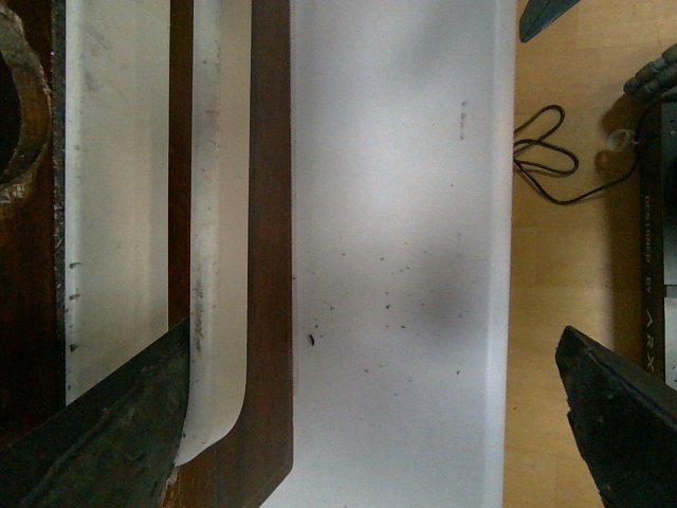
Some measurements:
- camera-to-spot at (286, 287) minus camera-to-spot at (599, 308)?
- Around -0.610 m.
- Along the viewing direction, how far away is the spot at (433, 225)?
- Around 0.235 m.
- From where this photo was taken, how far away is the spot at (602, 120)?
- Around 0.861 m.
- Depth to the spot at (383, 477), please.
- Around 0.250 m.
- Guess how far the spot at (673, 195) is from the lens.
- Around 0.739 m.
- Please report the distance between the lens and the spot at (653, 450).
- Around 0.071 m.
